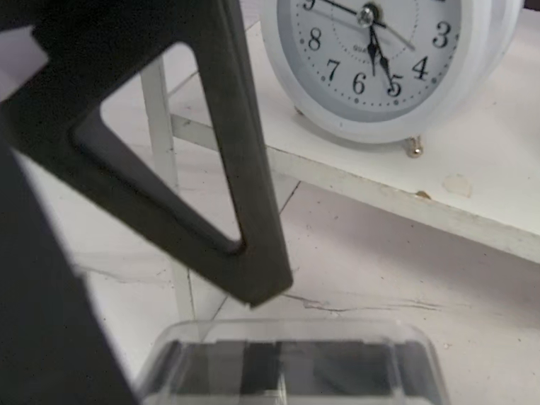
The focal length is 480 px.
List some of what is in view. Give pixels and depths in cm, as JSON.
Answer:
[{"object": "round white twin-bell clock", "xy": [383, 2], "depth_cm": 15.8}]

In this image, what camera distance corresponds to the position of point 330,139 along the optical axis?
0.633 ft

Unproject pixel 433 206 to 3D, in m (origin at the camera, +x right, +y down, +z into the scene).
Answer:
(0.059, 0.001, 0.170)

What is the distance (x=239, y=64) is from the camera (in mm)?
100

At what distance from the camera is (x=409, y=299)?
340 millimetres

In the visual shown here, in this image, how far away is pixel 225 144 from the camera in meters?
0.11

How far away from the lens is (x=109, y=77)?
4.19 inches

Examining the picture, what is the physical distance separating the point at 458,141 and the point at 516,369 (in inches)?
7.29

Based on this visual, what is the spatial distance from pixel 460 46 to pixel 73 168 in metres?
0.11

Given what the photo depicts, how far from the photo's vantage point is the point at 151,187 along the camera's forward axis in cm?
11.9

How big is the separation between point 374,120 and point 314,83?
27 mm

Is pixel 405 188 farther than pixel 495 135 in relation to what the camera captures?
No

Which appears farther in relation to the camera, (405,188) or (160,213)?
(405,188)

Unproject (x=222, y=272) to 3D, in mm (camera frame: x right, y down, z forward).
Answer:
(-12, 16, 119)

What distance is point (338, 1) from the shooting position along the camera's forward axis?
0.545 ft

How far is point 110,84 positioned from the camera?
0.351 feet
